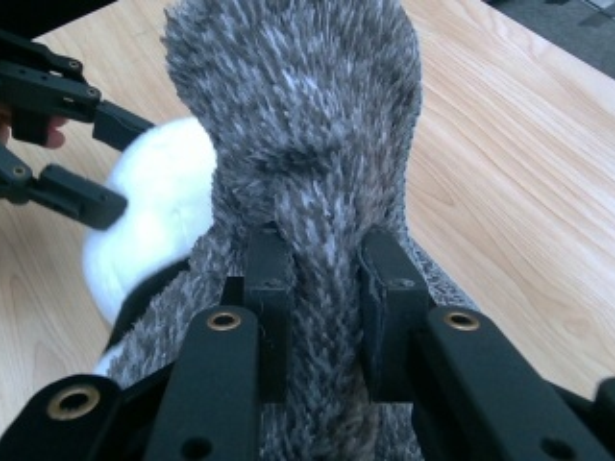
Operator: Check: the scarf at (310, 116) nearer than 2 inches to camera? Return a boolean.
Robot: false
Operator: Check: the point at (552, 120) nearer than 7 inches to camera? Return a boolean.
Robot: false
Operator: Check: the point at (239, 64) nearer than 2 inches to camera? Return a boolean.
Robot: false
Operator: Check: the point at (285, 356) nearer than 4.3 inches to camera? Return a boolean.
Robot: true
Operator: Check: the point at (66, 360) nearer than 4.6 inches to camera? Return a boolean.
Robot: false
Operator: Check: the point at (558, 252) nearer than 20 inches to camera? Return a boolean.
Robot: true
